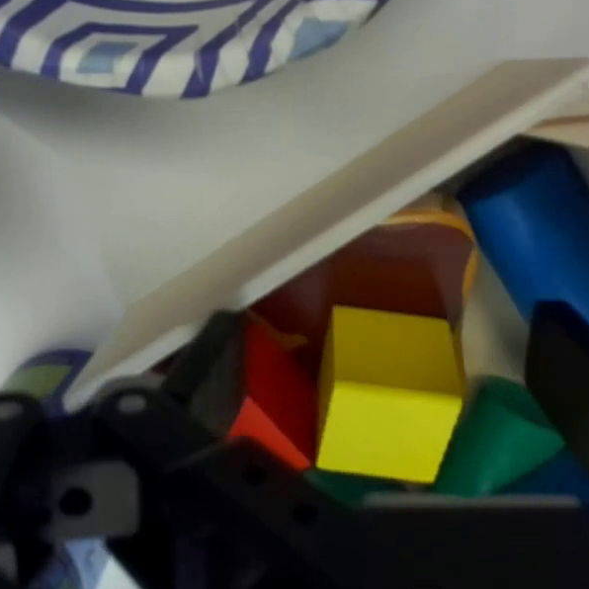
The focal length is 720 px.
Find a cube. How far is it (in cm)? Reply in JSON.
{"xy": [391, 371], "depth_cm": 17.8}
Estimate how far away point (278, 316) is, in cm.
20.3
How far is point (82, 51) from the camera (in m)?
0.17
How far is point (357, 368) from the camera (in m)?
0.18
